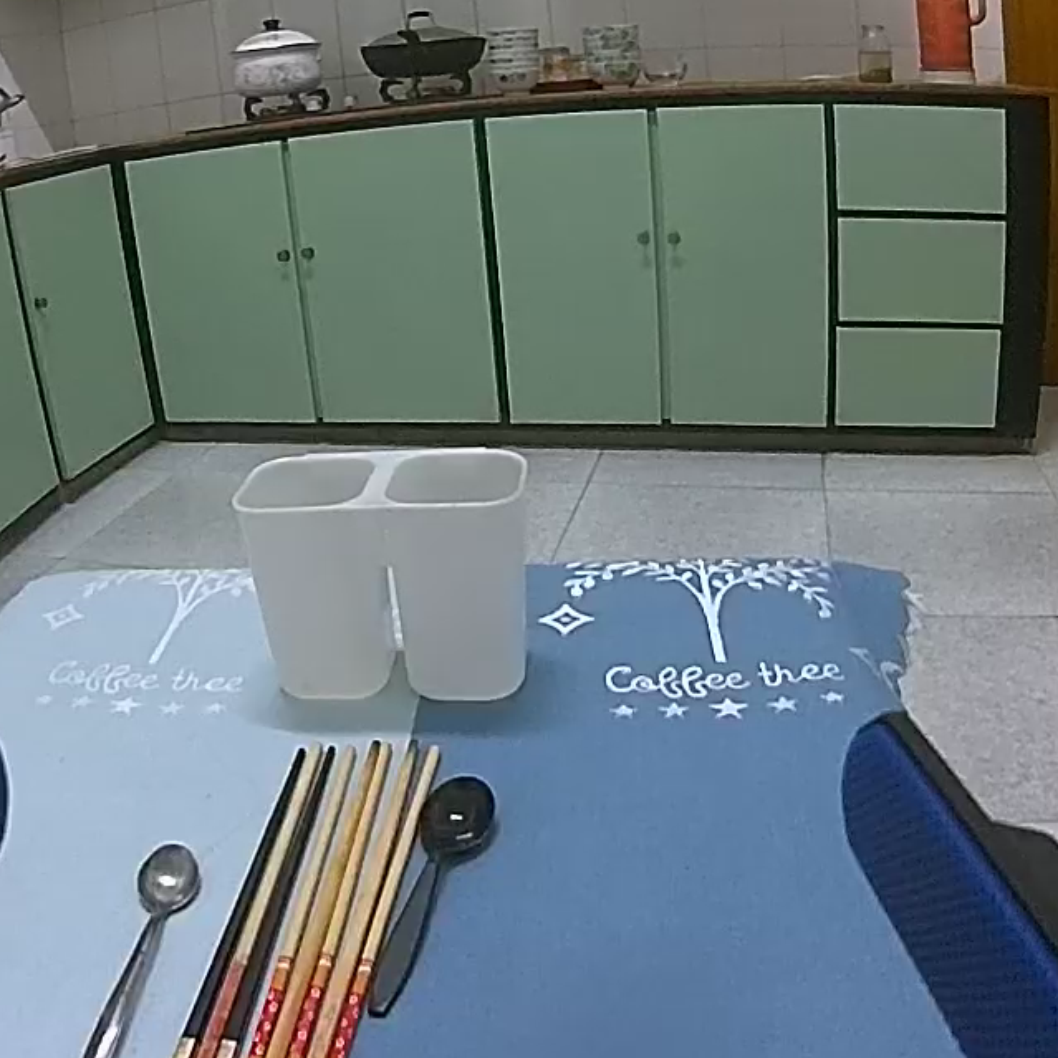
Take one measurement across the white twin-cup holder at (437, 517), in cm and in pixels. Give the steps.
Real size: about 14.3 cm
Edge pixels: (254, 574), (524, 574)
Size in the image = 524 - 254 = 270 px
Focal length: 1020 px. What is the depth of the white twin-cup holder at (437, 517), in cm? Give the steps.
Distance = focal length * real size / size in the image = 1020 * 14.3 / 270 = 54.0 cm
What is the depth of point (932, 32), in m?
1.83
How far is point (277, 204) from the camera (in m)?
2.29
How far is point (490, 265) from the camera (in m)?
2.19
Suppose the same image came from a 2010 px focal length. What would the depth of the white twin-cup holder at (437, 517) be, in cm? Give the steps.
Distance = focal length * real size / size in the image = 2010 * 14.3 / 270 = 106.5 cm
